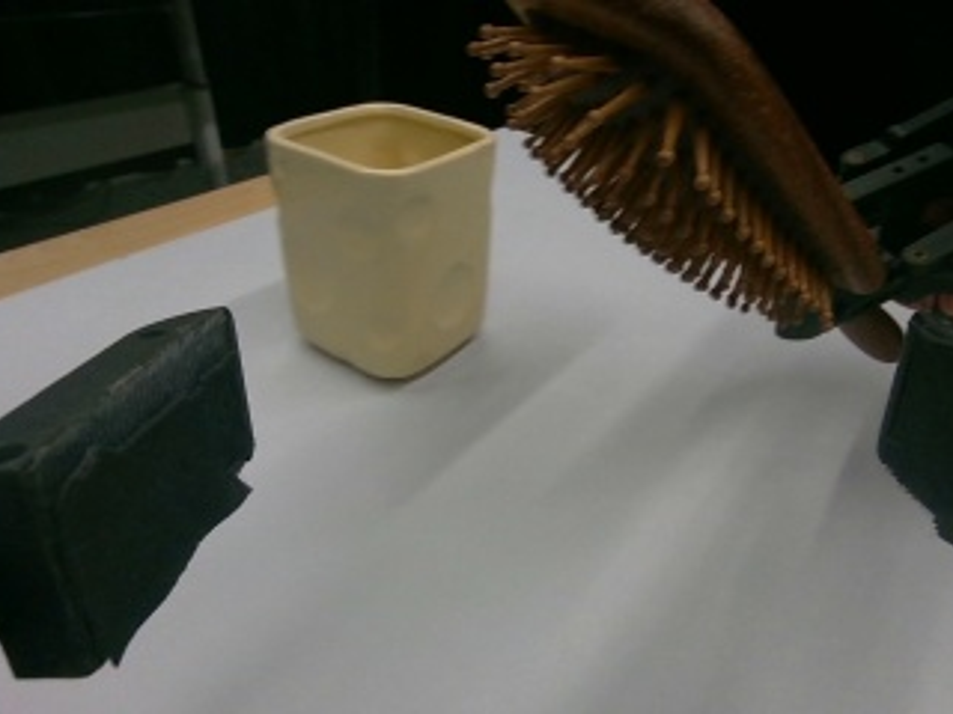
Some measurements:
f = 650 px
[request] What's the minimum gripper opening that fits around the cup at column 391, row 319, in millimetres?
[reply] That'd be about 95 millimetres.
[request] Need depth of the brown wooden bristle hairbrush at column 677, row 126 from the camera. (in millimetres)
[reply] Approximately 154 millimetres.
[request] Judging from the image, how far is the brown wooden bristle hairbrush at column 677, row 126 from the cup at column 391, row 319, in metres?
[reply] About 0.173 metres, straight-line.
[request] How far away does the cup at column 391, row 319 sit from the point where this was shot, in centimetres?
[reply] Approximately 29.3 centimetres.
